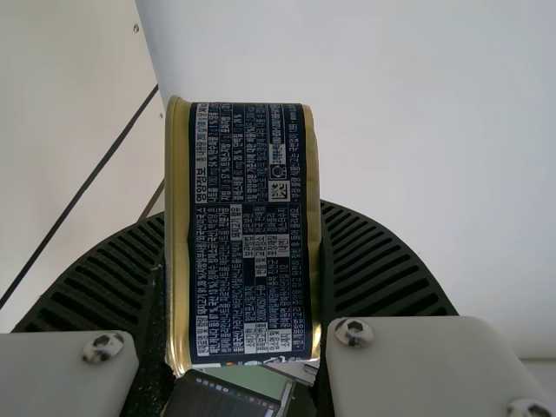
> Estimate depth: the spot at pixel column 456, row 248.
About 86.7 cm
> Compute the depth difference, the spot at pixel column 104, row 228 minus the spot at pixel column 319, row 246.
About 65.8 cm
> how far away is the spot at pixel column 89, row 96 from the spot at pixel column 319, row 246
About 61.1 cm
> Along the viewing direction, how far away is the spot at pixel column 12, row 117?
About 45.6 cm
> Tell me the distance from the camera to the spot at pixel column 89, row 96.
About 57.5 cm
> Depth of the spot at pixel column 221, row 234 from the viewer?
About 10.1 cm
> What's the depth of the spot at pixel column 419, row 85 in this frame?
About 59.8 cm
